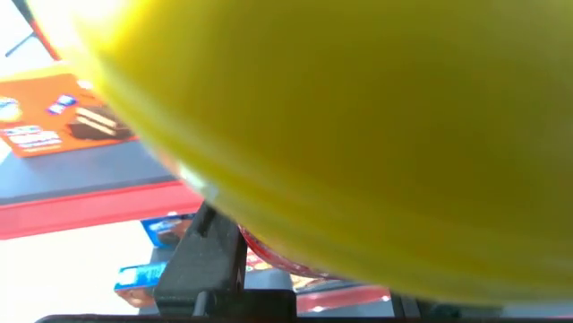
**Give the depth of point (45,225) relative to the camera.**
approx. 323 mm

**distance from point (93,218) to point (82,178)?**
approx. 48 mm

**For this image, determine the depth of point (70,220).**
approx. 329 mm

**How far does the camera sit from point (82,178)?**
approx. 336 mm

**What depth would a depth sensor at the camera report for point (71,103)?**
approx. 337 mm

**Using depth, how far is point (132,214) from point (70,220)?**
approx. 69 mm

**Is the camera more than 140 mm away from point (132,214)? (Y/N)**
Y

